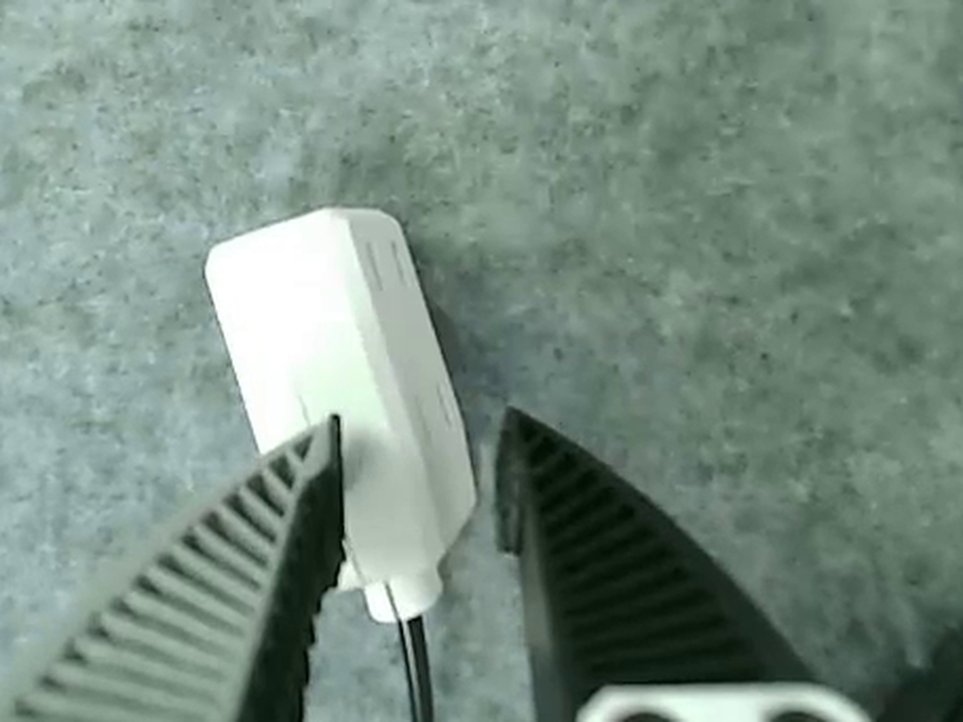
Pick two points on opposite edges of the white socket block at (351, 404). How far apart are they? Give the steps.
Physical span ≈ 5.9 cm
Edge pixels: (293, 217), (417, 616)
Apparent span = √((417 − 293)² + (616 − 217)²) = 418 px
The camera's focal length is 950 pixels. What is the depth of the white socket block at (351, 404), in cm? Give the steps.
Distance from the camera = focal length × physical span / apparent span = 950 × 5.9 / 418 = 13.4 cm
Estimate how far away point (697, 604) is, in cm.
9.3
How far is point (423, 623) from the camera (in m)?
0.149
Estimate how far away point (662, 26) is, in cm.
14.9
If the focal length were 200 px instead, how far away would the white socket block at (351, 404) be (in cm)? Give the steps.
Distance from the camera = focal length × physical span / apparent span = 200 × 5.9 / 418 = 2.8 cm
